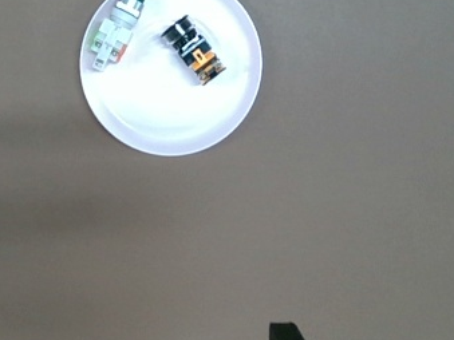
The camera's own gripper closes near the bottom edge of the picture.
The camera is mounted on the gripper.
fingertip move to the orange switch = right by 5.9 centimetres; up by 11.1 centimetres; forward by 35.8 centimetres
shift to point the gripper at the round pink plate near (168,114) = right by 3.3 centimetres; up by 4.7 centimetres
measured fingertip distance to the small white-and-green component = 38.2 centimetres
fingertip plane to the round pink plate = 39.5 centimetres
